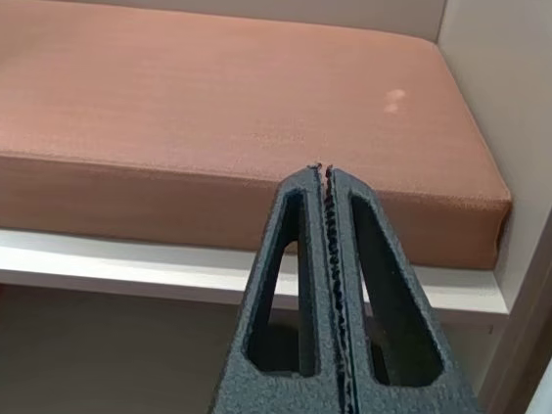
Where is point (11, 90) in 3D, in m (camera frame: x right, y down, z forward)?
(-0.281, -0.123, 0.662)

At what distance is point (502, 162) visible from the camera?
2.101ft

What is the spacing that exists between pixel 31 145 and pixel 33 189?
0.042 metres

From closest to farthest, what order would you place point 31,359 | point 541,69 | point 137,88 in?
point 541,69, point 137,88, point 31,359

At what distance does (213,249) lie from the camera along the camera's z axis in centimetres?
61.8

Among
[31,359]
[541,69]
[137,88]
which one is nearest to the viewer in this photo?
[541,69]

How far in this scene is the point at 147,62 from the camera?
0.755 meters

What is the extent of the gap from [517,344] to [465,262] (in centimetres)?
9.2

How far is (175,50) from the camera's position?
80.0cm

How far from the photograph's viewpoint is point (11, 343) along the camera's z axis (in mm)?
936

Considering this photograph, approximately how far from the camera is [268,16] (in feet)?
3.107

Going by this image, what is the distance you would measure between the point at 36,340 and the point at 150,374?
18.9 cm

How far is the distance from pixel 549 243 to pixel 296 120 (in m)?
0.272

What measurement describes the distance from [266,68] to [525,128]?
0.321 m

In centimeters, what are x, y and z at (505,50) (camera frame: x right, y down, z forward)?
(23.9, -16.4, 66.8)

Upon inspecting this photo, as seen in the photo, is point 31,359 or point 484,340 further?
point 31,359

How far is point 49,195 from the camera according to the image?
59.1cm

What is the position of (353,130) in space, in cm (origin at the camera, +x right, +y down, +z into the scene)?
(8.0, -7.9, 65.6)

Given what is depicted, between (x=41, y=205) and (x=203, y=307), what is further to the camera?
(x=203, y=307)

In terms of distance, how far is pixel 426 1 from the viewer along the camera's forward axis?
93.5cm

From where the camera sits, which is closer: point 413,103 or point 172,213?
point 172,213

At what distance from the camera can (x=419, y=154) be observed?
632mm

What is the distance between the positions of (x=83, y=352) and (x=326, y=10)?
624 millimetres
